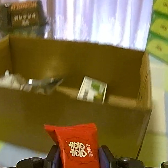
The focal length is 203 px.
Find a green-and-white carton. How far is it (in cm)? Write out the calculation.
Pixel: (92, 89)
Edges: (80, 87), (105, 93)
Span in the image = √((105 − 80)² + (93 − 87)²) = 26 px
Physical span ≈ 5.6 cm
Distance from the camera = focal length × physical span / span in the image = 203 × 5.6 / 26 = 43.7 cm
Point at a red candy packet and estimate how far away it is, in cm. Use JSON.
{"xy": [78, 155], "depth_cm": 12.8}
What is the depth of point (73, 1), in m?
1.466
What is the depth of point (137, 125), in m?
0.247
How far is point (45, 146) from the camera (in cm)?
32.0
